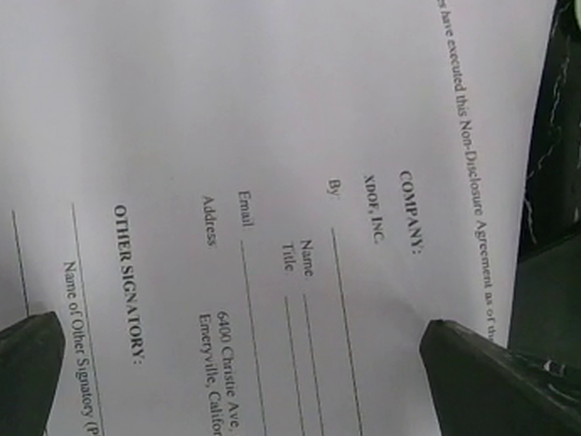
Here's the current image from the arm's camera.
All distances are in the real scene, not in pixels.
Q1. Give me the direct distance from the point at 371,325 to the point at 135,49. Round it.
A1. About 9 cm.

Q2. Give me the direct distance from the point at 103,17 to the point at 110,191. Round it.
A2. About 4 cm.

Q3. Give me the direct distance from the point at 182,241 to the point at 155,79. Round it.
A3. About 4 cm.

Q4. From the camera's point of view, is the point at 135,49 more than 6 cm away?
A4. yep

